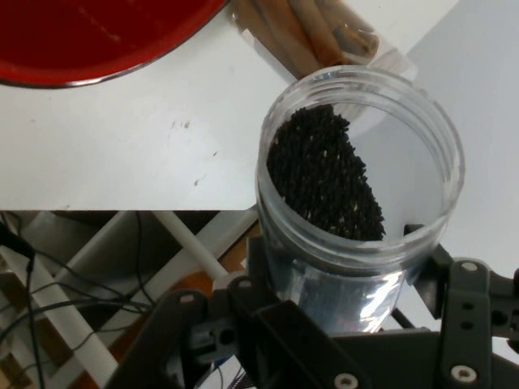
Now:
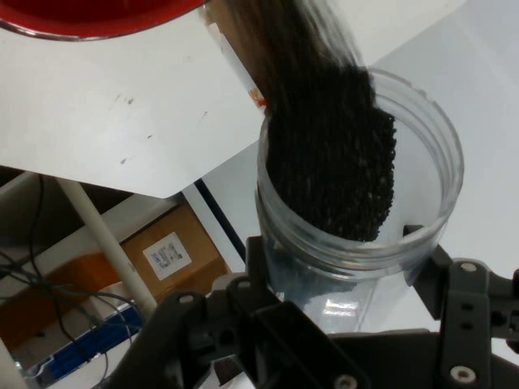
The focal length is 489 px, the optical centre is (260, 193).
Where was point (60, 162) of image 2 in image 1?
[136, 196]
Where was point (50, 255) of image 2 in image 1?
[158, 281]
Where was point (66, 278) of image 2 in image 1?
hidden
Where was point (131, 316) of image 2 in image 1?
hidden
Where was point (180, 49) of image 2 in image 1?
[221, 63]
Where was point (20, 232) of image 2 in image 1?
[128, 264]
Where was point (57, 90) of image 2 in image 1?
[114, 130]
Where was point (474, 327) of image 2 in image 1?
on the gripper
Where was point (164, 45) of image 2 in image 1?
[204, 64]
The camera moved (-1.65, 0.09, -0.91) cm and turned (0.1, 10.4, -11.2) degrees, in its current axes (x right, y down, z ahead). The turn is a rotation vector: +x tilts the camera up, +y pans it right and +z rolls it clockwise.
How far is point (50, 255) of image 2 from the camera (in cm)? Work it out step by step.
Match in image 1: (158, 281)
Lens distortion: small
With the camera's turn undone = (158, 281) rotated by (-0.1, -10.4, 11.2) degrees = (44, 255)
Parallax in x = 44 − 50 = -6 px, too small to triangulate
Estimated depth ≈ 121.9 cm
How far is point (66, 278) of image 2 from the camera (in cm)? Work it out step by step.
Match in image 1: hidden, so can't triangulate
Estimated depth ≈ 122.4 cm
